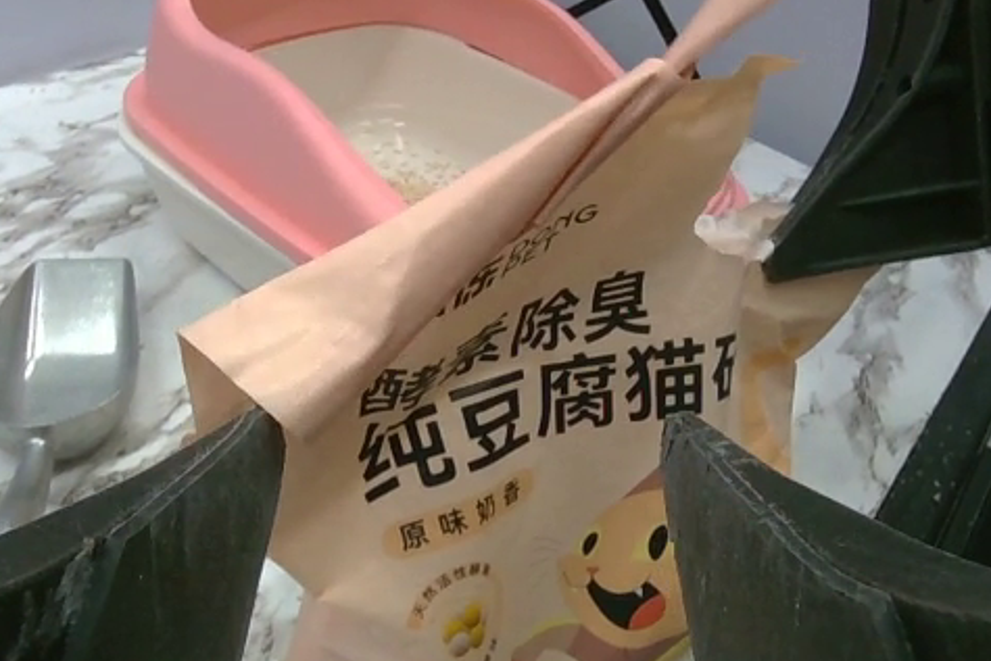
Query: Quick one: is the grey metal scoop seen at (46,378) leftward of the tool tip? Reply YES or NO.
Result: YES.
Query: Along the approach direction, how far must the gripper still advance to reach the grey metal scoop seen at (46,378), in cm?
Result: 18.2 cm.
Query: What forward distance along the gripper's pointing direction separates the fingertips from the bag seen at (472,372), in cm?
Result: 6.3 cm.
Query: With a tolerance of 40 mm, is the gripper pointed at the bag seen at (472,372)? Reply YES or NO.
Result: NO.
